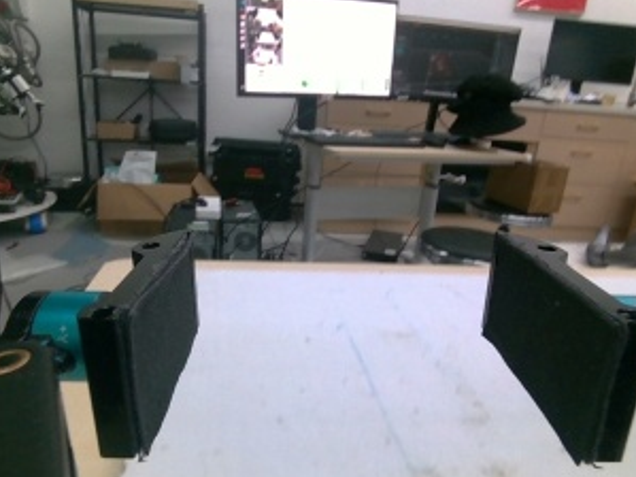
Give me the depth of the surface at (447, 196). Answer in m. Answer: It's 2.77m away.
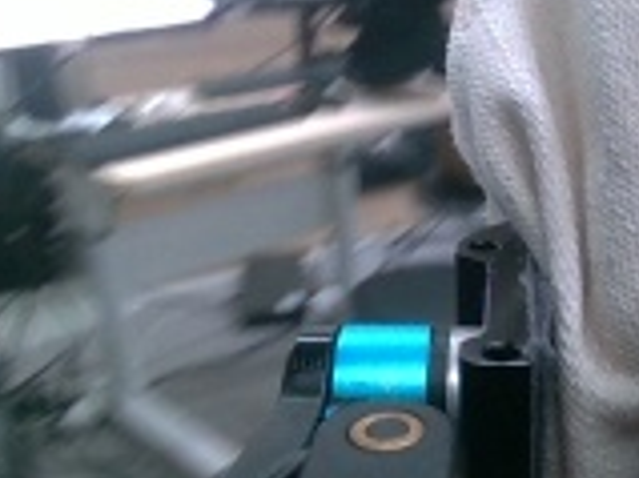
Give me the depth of the surface at (303, 315). Answer in m. Answer: It's 2.36m away.
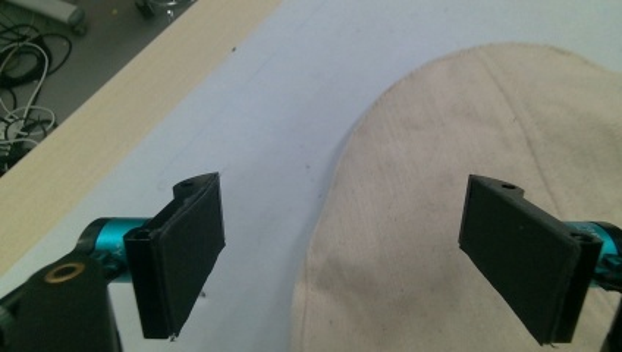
Give me the depth of the surface at (100, 176). Answer in m. Answer: It's 0.19m away.
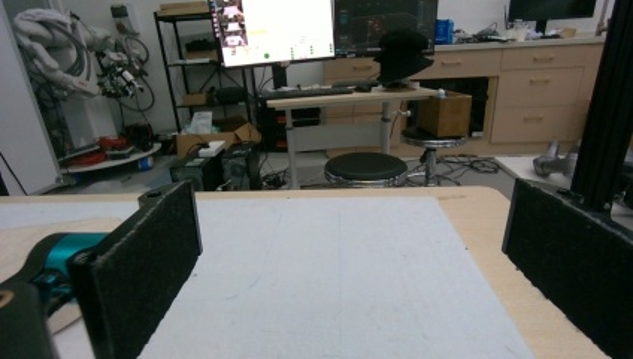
Give me the depth of the surface at (439, 17). Answer in m. Answer: It's 2.63m away.
